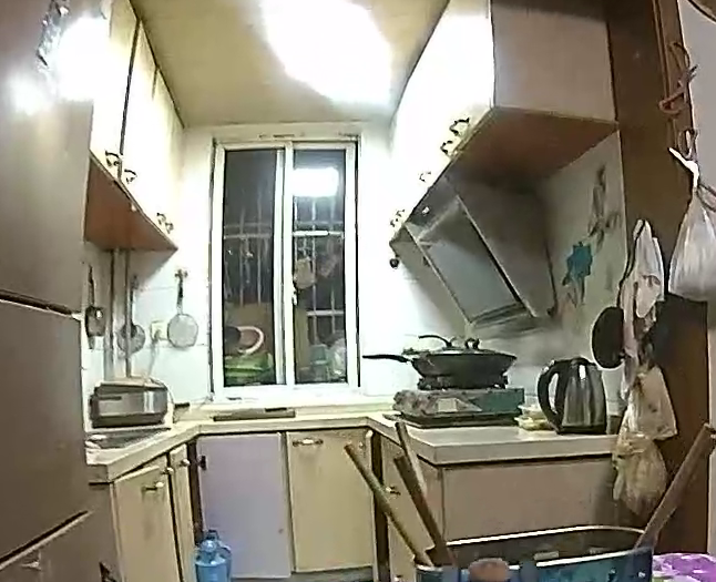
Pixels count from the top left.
### Is it point (116, 450) or point (678, 132) that's closer to the camera?
A. point (116, 450)
B. point (678, 132)
B

### Camera-wise, point (356, 414) or point (689, 410), which is closer?
A. point (356, 414)
B. point (689, 410)
B

### Point (105, 299) vs point (581, 193): is the first one nearer the camera?
A. Yes
B. No
B

### I'd like the distance from the camera to point (344, 358).
A. 1.38 m
B. 5.93 m
C. 2.24 m
D. 3.64 m
D

